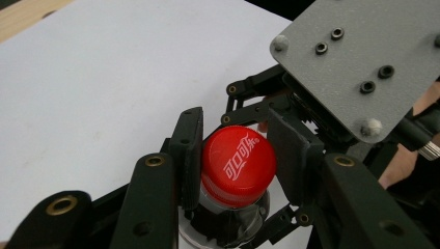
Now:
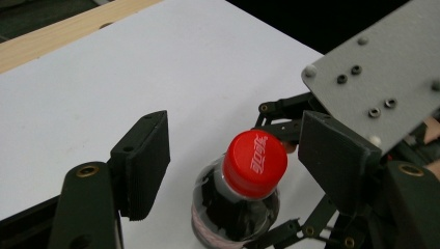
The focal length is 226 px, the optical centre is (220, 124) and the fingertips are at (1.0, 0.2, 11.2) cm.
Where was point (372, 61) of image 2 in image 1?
[355, 20]
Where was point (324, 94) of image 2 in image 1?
[301, 71]
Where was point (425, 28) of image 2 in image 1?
out of view
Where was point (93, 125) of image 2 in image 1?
[52, 131]
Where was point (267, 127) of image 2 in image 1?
[239, 111]
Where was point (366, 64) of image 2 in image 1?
[349, 25]
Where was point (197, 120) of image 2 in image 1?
[168, 110]
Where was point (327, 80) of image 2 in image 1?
[302, 52]
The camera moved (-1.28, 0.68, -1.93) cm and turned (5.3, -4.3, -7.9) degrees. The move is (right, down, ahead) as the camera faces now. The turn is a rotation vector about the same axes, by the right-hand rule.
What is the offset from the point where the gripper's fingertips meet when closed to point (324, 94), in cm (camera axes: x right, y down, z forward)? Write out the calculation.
In image 1: (301, 71)
Lens distortion: small
Without the rotation = (301, 71) rotated by (-5.3, 4.3, 7.9) degrees = (325, 104)
Disparity in y = 104 - 94 = 10 px
Pixels from centre = 104 - 124 = -20 px
Depth = (focal length * move down - pixels from centre * move ahead) / disparity = (226 * 0.68 - (-20) * (-1.93)) / 10 = (153.68 - 38.6) / 10 = 115.08 / 10 = 11.5 cm
Right of the camera = (x - centre x) * depth / focal length = (324 - 220) * 11.5 / 226 = 5.3 cm
Down from the camera = (y - centre y) * depth / focal length = (94 - 124) * 11.5 / 226 = -1.5 cm
Offset = (right, down, depth) - fingertips = (5.3, -1.5, 11.5) - (1.0, 0.2, 11.2) = (4.3, -1.7, 0.3) cm
Between the fingers? maybe
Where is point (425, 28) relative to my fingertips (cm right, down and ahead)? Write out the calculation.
In image 1: out of view, so can't triangulate
Depth by eye ~ 10.2 cm
Right of the camera ~ 9.4 cm
Down from the camera ~ -4.4 cm
Offset = (right, down, depth) - fingertips = (9.4, -4.4, 10.2) - (1.0, 0.2, 11.2) = (8.4, -4.6, -1.0) cm
Between the fingers? no
